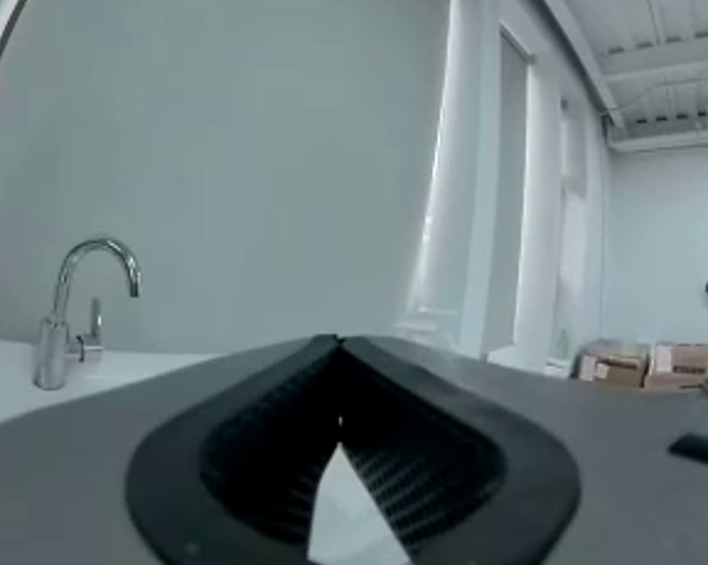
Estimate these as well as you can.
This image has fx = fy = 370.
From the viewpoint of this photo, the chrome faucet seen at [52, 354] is 49.8 centimeters away.
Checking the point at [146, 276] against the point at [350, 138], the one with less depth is the point at [146, 276].
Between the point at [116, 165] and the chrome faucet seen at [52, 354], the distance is 42.5 centimeters.
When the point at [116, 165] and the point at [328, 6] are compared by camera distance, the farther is the point at [328, 6].
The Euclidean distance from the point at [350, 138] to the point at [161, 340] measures 83.4 centimeters.
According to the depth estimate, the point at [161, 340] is 85.3 centimeters from the camera.
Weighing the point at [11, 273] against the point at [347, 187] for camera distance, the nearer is the point at [11, 273].
